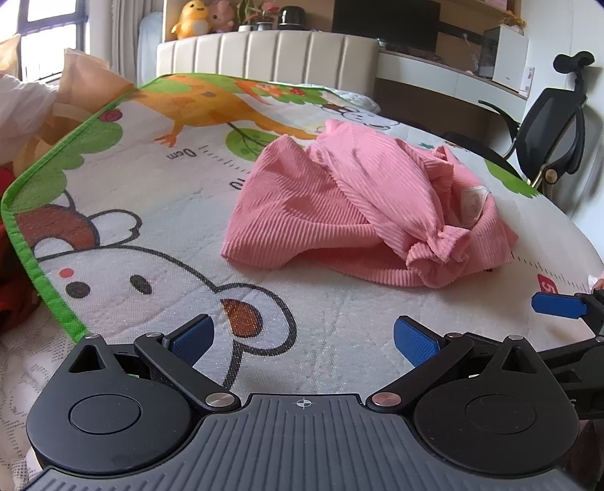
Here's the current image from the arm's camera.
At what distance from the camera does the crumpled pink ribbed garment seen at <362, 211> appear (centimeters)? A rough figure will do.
The crumpled pink ribbed garment seen at <362, 211> sits about 25 centimeters away.
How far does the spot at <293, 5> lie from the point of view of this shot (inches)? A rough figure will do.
Approximately 55 inches.
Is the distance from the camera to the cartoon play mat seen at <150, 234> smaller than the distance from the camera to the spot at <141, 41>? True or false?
true
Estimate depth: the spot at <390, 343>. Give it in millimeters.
It's 185 millimeters away.
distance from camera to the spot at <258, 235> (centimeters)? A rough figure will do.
About 22 centimeters.
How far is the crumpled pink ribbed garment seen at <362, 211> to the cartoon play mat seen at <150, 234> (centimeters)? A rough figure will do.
~19 centimeters
